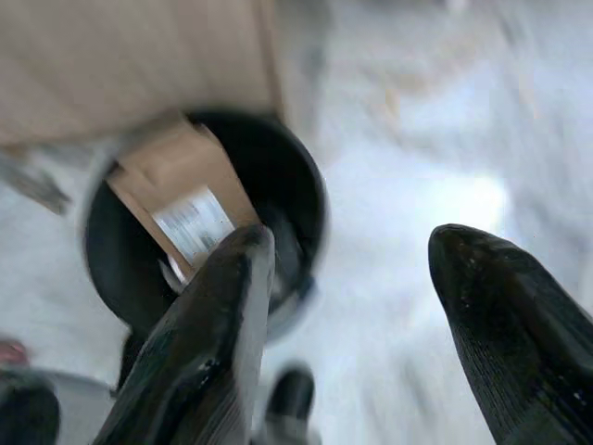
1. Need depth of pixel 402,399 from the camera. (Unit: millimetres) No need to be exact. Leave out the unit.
651
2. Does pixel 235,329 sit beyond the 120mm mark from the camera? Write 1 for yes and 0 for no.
0
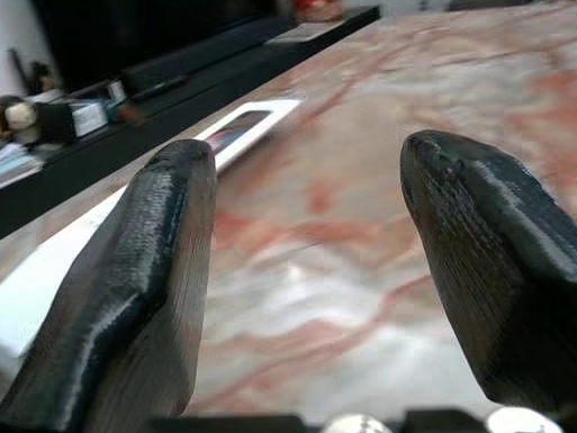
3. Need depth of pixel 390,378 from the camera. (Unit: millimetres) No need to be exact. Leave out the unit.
203
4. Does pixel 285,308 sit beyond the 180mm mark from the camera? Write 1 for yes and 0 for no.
1
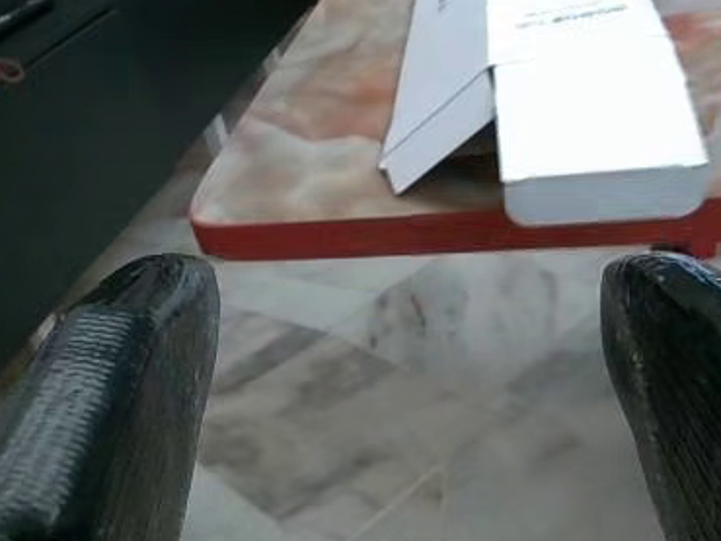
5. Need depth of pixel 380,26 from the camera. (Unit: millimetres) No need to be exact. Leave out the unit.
447
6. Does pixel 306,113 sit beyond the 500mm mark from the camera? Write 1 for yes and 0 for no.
0
